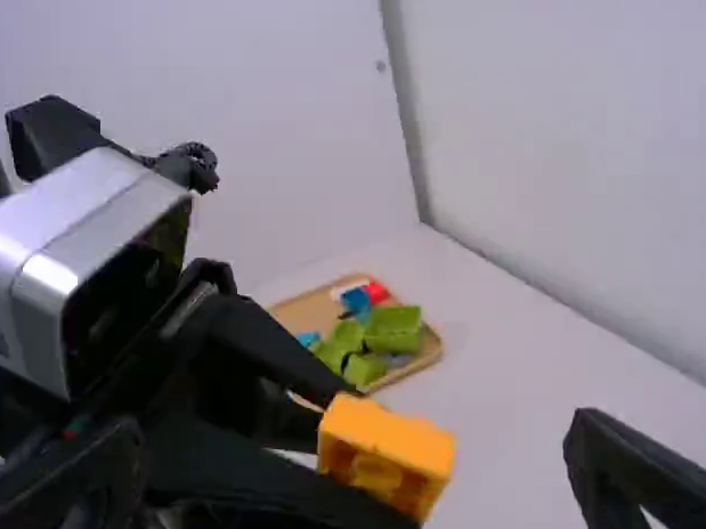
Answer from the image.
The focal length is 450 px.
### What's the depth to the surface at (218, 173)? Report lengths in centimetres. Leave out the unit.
75.9

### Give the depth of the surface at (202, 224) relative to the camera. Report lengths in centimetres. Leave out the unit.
77.8

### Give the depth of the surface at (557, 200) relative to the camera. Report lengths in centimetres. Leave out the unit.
56.5

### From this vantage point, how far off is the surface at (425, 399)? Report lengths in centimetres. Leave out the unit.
48.8

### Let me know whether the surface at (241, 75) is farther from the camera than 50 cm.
yes

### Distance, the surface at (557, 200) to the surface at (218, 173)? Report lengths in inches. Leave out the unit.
20.8

